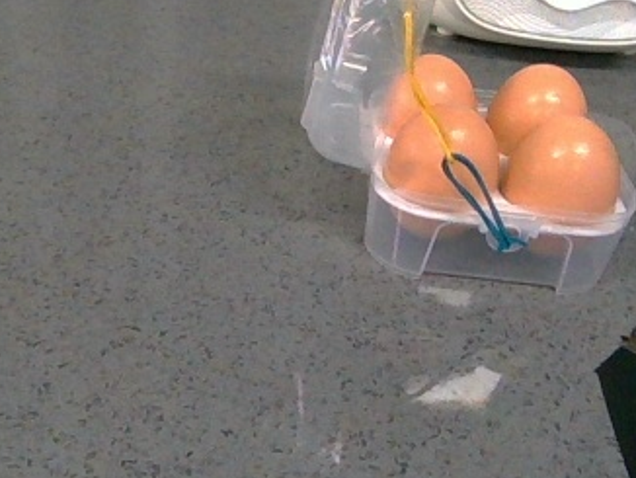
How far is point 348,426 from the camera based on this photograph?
0.825 ft

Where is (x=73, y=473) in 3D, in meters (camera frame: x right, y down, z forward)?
(-0.071, 0.068, 0.222)

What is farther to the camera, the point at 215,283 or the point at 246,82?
the point at 246,82

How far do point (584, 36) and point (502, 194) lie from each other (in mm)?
235

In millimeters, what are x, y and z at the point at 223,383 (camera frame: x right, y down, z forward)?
(-32, 47, 259)

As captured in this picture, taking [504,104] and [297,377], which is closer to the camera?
[297,377]

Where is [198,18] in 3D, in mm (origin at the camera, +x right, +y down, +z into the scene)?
(-85, -157, 540)

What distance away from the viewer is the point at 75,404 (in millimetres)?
243

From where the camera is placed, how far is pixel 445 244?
1.014 feet

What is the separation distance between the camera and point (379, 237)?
32.0 centimetres

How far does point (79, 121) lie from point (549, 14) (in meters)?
0.293

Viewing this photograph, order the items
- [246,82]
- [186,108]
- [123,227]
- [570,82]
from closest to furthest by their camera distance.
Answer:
[123,227] → [570,82] → [186,108] → [246,82]

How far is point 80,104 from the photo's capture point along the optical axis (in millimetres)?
413

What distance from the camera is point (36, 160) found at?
1.181ft

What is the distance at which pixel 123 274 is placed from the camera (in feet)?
0.979

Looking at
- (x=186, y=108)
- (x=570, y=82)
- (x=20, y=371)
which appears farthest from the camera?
(x=186, y=108)

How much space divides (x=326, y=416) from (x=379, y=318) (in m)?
0.053

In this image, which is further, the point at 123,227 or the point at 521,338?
the point at 123,227

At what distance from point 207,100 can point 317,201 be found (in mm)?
115

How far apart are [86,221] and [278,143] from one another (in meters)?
0.116

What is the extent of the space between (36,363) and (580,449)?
0.578 ft

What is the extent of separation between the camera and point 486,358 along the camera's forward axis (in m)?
0.285

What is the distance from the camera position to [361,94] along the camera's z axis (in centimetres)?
29.6
